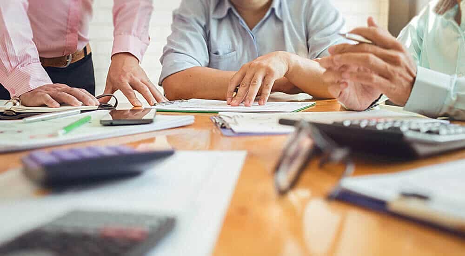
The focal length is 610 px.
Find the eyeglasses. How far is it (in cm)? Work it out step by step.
Pixel: (306, 154)
Endpoints: (274, 171), (346, 147)
Size in the image = √((346 - 274)² + (171 - 147)²) = 76 px
Physical size ≈ 7.6 cm
Distance = focal length × physical size / size in the image = 610 × 7.6 / 76 = 61.0 cm
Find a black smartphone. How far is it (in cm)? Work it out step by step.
Pixel: (129, 117)
Endpoints: (100, 120), (156, 113)
Size in the image = √((156 - 100)² + (120 - 113)²) = 56 px
Physical size ≈ 8.9 cm
Distance = focal length × physical size / size in the image = 610 × 8.9 / 56 = 96.9 cm
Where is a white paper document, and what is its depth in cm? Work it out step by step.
Pixel: (315, 117)
Endpoints: (218, 115), (419, 117)
Size in the image = √((419 - 218)² + (117 - 115)²) = 201 px
Physical size ≈ 31.6 cm
Distance = focal length × physical size / size in the image = 610 × 31.6 / 201 = 95.9 cm
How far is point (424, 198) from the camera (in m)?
0.557
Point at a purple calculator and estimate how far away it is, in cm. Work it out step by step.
Pixel: (88, 165)
Endpoints: (23, 169), (173, 152)
Size in the image = √((173 - 23)² + (169 - 152)²) = 151 px
Physical size ≈ 15.3 cm
Distance = focal length × physical size / size in the image = 610 × 15.3 / 151 = 61.8 cm
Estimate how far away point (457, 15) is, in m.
1.428
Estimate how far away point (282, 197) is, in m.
0.599
